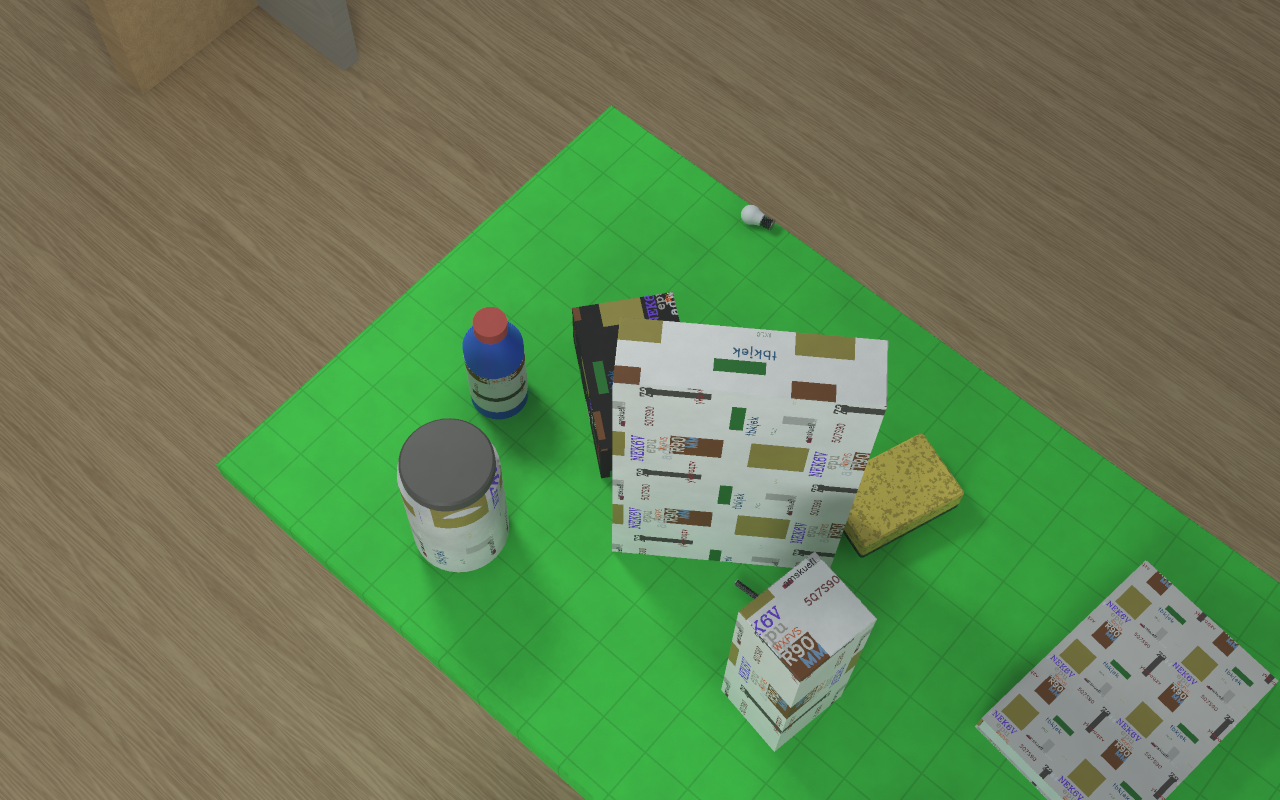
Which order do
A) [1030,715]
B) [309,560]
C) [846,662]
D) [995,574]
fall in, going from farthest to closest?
1. [309,560]
2. [995,574]
3. [1030,715]
4. [846,662]

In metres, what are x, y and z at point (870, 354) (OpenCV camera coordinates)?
(0.165, -0.033, 1.113)

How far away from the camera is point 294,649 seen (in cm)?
212.9

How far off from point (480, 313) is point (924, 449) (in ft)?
1.369

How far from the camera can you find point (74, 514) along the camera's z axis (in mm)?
2213

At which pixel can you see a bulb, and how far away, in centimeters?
(756, 217), 153.6 centimeters

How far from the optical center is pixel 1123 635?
1334 mm

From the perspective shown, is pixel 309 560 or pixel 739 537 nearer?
pixel 739 537

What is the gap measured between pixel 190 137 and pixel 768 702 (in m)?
1.661

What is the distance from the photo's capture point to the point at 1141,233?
96.89 inches

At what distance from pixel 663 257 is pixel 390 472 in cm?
34.3

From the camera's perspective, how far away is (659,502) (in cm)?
128.3

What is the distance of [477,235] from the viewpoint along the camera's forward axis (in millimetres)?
1540

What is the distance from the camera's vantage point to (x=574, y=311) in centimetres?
143.2

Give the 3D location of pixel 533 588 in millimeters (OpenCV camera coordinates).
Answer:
(-94, 166, 1374)

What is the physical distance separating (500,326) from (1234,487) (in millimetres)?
1364

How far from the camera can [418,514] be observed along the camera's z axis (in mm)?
1274

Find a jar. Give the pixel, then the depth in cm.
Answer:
(453, 494), 125.2 cm

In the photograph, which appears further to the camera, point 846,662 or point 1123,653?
point 1123,653
